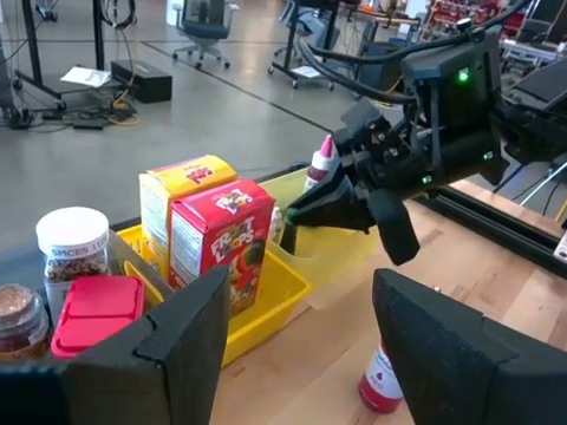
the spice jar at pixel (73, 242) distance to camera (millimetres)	236
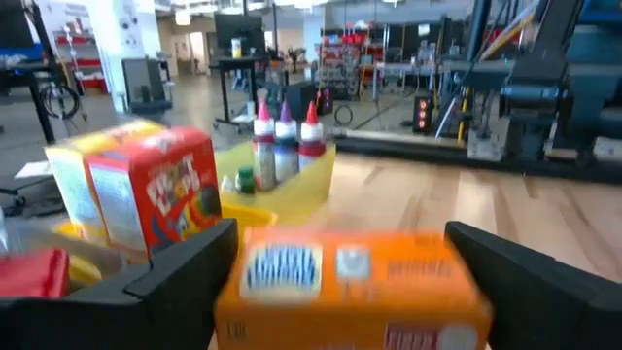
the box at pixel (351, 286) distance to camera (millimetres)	82
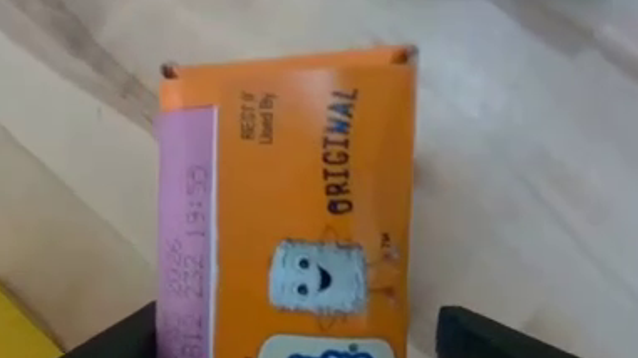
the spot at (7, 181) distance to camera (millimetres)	223
